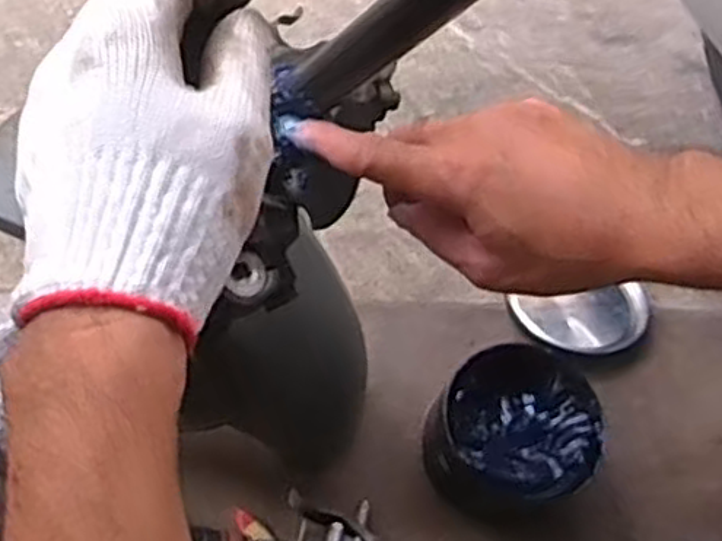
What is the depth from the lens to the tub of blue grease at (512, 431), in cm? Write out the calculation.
Edges: (422, 434), (604, 434)
Real size across the line of sight ≈ 14.7 cm
Apparent size = 604 − 422 = 182 px
Focal length ≈ 900 px
Distance from the camera = focal length × real size ÷ apparent size = 900 × 14.7 ÷ 182 = 72.7 cm
